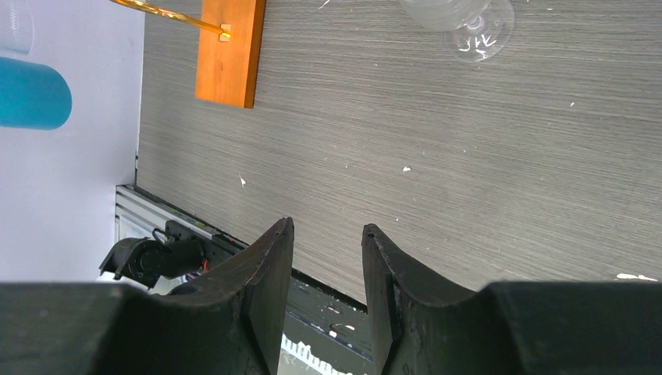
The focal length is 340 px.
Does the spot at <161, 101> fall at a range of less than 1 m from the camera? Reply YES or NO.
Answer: YES
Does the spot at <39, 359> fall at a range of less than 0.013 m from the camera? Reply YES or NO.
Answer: NO
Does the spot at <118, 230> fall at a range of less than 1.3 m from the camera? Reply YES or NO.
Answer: YES
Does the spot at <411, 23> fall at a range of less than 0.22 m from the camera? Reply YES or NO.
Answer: NO
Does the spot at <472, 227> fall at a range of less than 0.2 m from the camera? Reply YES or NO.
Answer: NO
